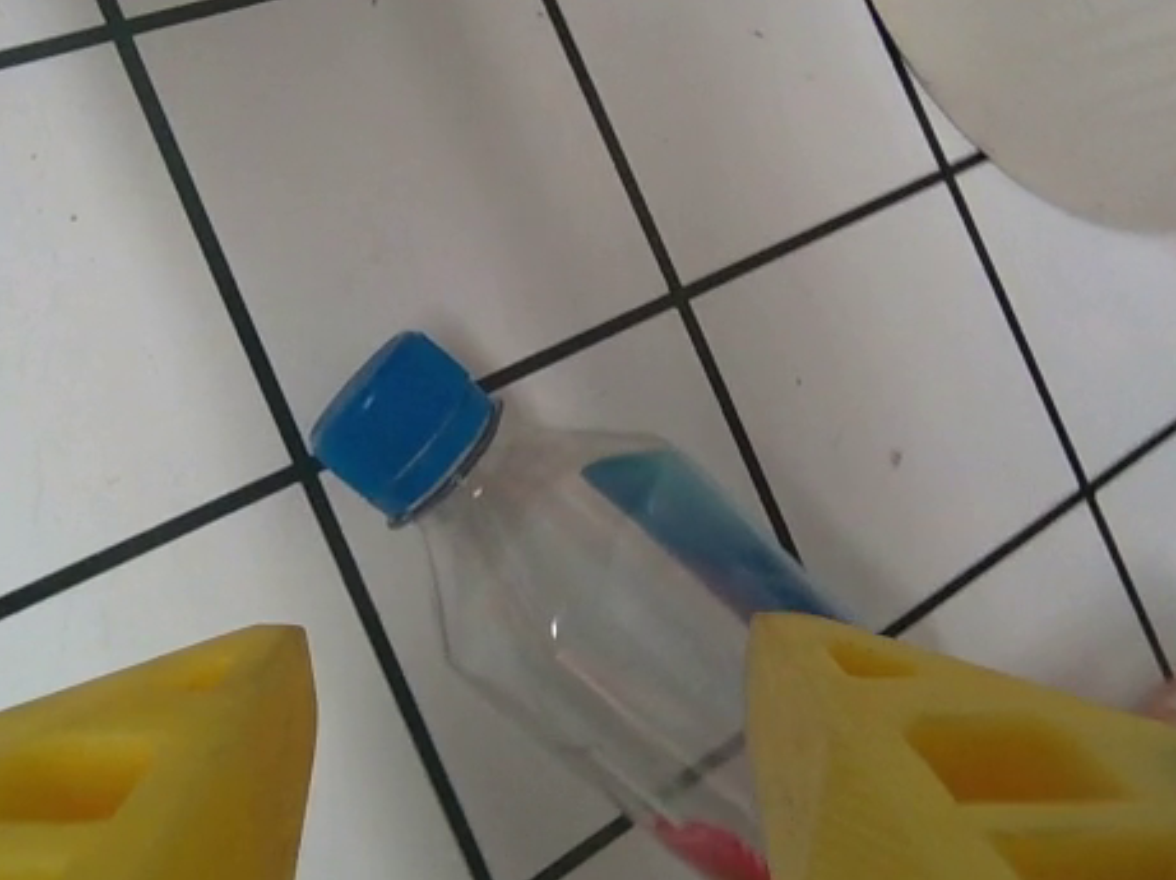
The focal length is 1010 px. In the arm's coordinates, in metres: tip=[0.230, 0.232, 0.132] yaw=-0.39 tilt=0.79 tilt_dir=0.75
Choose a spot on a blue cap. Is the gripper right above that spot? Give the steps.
Blue cap: pixel (411, 414)
Going straight down, the gripper lands at: (289, 606)
Gap right in the picture ≈ 0.013 m
Gap up in the picture ≈ 0.034 m
Picture right, in the arm's axes = (cos(yaw), sin(yaw)) = (cos(-0.39), sin(-0.39)) = (0.925, -0.380)
Picture up, in the arm's axes = (-sin(yaw), cos(yaw)) = (0.380, 0.925)
Move = gap right × picture right + gap up × picture up = 0.013 × (0.925, -0.380) + 0.034 × (0.380, 0.925) = (0.025, 0.027) m
Target = tip + move = (0.230, 0.232) + (0.025, 0.027) = (0.255, 0.259) m
Length of the move = √(0.025² + 0.027²) = 0.037 m
Lined up (within 0.02 m)? 0.037 ≥ 0.02, so no
